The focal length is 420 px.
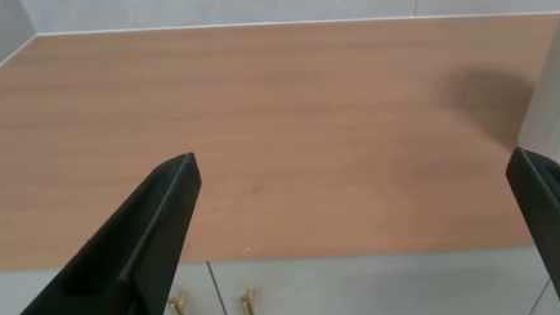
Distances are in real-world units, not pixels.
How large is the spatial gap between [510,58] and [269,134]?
458 mm

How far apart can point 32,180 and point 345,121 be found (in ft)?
1.334

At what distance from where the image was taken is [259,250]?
42.1cm

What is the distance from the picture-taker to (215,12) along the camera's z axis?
880 millimetres

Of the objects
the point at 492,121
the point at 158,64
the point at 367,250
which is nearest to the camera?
the point at 367,250

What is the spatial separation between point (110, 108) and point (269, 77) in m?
0.250

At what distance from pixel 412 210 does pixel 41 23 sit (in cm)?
84.9

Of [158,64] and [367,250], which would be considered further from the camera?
[158,64]

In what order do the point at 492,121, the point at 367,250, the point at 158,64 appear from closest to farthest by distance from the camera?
the point at 367,250 < the point at 492,121 < the point at 158,64

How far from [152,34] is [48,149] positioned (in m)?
0.387

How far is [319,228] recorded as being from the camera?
43.5 cm

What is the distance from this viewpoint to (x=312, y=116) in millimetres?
603

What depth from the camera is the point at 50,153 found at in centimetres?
58.3

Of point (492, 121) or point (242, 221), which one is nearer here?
point (242, 221)

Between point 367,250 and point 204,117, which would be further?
point 204,117

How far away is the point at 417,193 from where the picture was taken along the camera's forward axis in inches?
18.16

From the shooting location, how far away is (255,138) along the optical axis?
22.47 inches

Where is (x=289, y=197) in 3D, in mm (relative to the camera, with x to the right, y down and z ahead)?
(11, 46, 475)

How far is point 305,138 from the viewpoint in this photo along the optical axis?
562mm

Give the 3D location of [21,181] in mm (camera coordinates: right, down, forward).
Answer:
(-317, 31, 542)

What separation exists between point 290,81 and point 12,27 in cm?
56.9

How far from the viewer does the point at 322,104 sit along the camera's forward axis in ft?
2.053

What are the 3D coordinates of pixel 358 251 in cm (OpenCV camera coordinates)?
(7.9, 9.4, 40.9)
